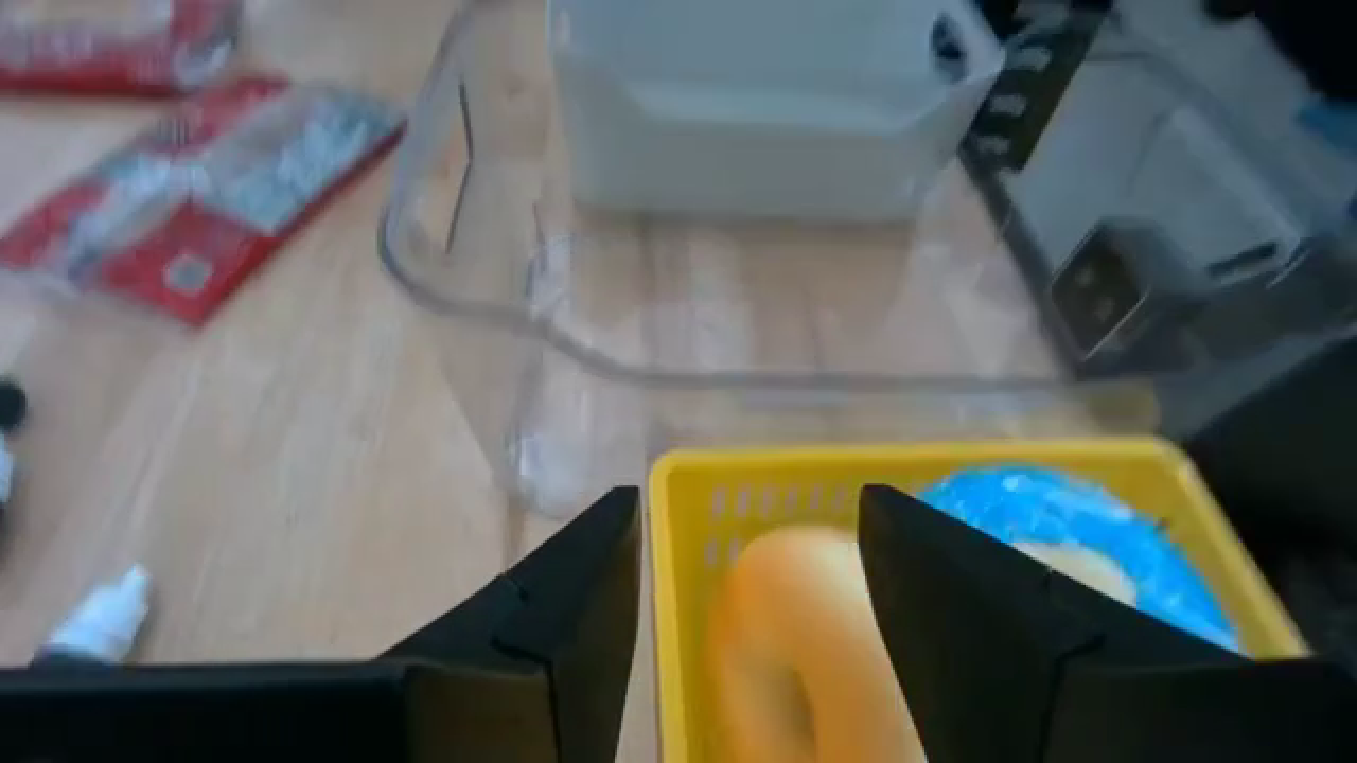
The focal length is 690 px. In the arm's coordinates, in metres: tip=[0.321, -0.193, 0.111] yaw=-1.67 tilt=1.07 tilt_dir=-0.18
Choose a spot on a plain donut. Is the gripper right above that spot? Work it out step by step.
Plain donut: at (789, 634)
Where the gripper would land: (692, 652)
Offset right in the image ~ 0.024 m
Offset up in the image ~ 0.005 m
Image right, in the arm's axes = (cos(yaw), sin(yaw)) = (cos(-1.67), sin(-1.67)) = (-0.099, -0.995)
Image up, in the arm's axes = (-sin(yaw), cos(yaw)) = (0.995, -0.099)
Move = offset right * image right + offset up * image up = 0.024 * (-0.099, -0.995) + 0.005 * (0.995, -0.099) = (0.003, -0.024) m
New position = tip + move = (0.321, -0.193) + (0.003, -0.024) = (0.324, -0.217) m
Length of the move = sqrt(0.003**2 + (-0.024)**2) = 0.024 m
Lined up (within 0.02 m)? 0.024 >= 0.02, so no
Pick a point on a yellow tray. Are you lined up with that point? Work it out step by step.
Yellow tray: at (694, 492)
Where the gripper would land: (692, 652)
Offset right in the image ~ 0.001 m
Offset up in the image ~ 0.046 m
Image right, in the arm's axes = (cos(yaw), sin(yaw)) = (cos(-1.67), sin(-1.67)) = (-0.099, -0.995)
Image up, in the arm's axes = (-sin(yaw), cos(yaw)) = (0.995, -0.099)
Move = offset right * image right + offset up * image up = 0.001 * (-0.099, -0.995) + 0.046 * (0.995, -0.099) = (0.046, -0.006) m
New position = tip + move = (0.321, -0.193) + (0.046, -0.006) = (0.367, -0.199) m
Length of the move = sqrt(0.046**2 + (-0.006)**2) = 0.046 m
Lined up (within 0.02 m)? 0.046 >= 0.02, so no
